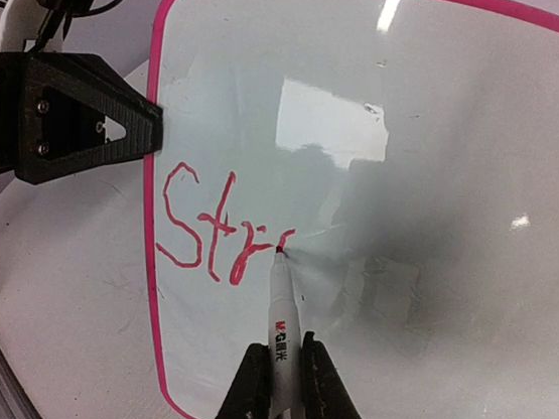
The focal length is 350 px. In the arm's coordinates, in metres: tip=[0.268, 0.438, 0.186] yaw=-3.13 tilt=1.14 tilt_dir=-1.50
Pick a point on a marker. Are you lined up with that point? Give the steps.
Marker: pixel (282, 311)
Spot straight below the gripper: (317, 394)
Gap right in the picture ~ -0.003 m
Gap up in the picture ~ 0.013 m
Picture right, in the arm's axes = (cos(yaw), sin(yaw)) = (cos(-3.13), sin(-3.13)) = (-1.000, -0.012)
Picture up, in the arm's axes = (-sin(yaw), cos(yaw)) = (0.012, -1.000)
Move = gap right * picture right + gap up * picture up = -0.003 * (-1.000, -0.012) + 0.013 * (0.012, -1.000) = (0.003, -0.013) m
Goal = tip + move = (0.268, 0.438) + (0.003, -0.013) = (0.271, 0.425) m
Length of the move = sqrt(0.003**2 + (-0.013)**2) = 0.013 m
Lined up (within 0.02 m)? 0.013 < 0.02, so yes
